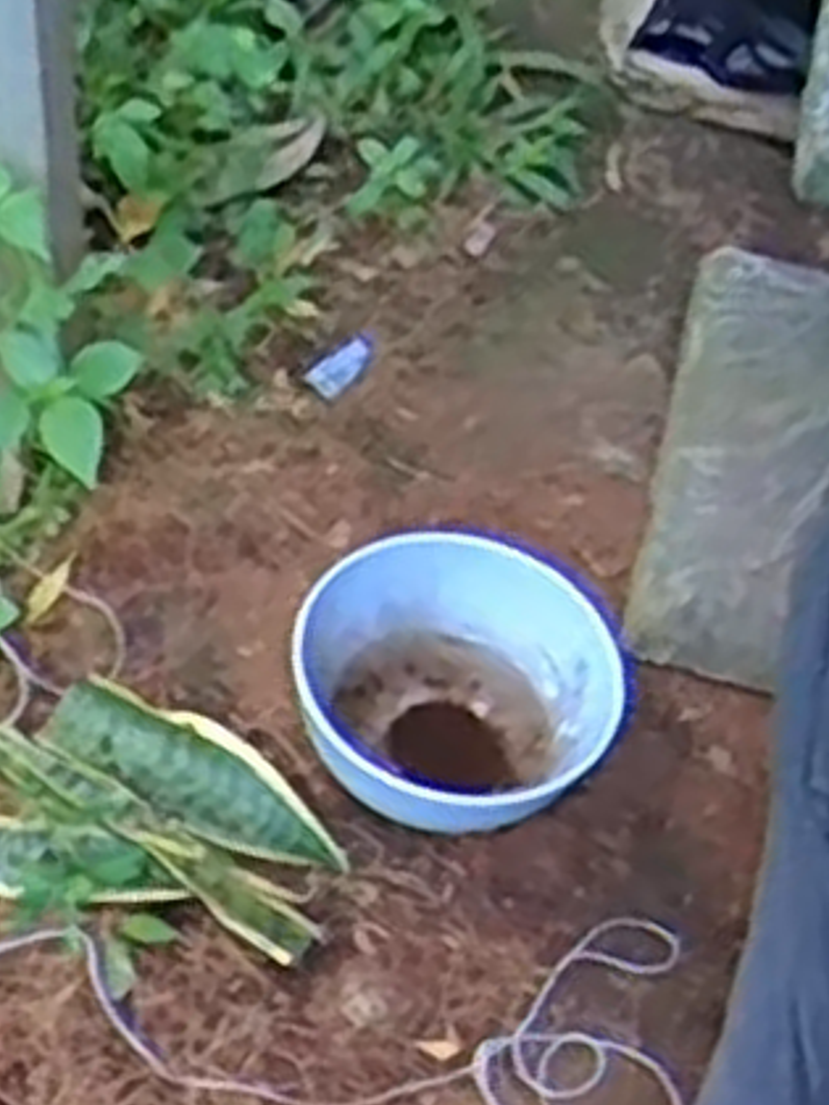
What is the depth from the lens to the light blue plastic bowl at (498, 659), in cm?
80.6
